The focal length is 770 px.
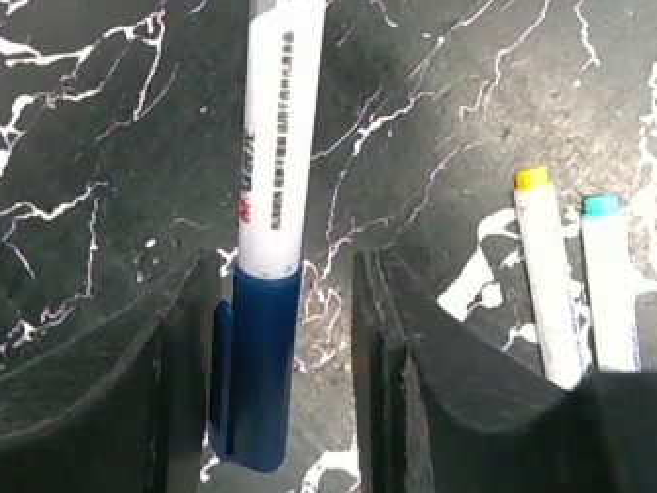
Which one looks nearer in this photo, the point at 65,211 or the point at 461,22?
the point at 461,22

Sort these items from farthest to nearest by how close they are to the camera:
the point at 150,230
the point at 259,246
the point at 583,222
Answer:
1. the point at 150,230
2. the point at 583,222
3. the point at 259,246

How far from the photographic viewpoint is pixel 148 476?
0.097 m

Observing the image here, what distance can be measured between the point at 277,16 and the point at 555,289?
17.7 cm

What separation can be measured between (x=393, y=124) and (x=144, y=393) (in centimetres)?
18.7

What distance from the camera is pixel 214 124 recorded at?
0.909 ft

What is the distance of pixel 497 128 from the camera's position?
0.260 meters

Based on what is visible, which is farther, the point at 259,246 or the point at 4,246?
the point at 4,246

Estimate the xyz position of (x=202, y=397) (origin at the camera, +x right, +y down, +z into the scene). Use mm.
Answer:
(-23, 27, 143)

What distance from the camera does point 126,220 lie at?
28.6cm

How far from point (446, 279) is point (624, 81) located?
0.291 ft

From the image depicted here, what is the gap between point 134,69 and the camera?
0.923ft

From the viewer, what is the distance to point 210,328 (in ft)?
0.460

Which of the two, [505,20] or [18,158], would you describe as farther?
[18,158]

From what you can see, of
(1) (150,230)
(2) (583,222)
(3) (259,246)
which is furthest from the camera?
(1) (150,230)

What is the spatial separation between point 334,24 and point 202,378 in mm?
163

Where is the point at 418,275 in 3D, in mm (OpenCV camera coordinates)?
(31, 10, 268)

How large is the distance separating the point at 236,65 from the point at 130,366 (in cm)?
20.2

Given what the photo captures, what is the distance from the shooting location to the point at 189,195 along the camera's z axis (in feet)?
0.920

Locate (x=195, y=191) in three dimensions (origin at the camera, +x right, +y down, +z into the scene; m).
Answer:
(-0.048, -0.020, 0.280)

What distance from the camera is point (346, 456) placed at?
27.6 cm

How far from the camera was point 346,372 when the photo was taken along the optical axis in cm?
27.4

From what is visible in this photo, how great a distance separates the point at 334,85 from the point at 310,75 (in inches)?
6.51
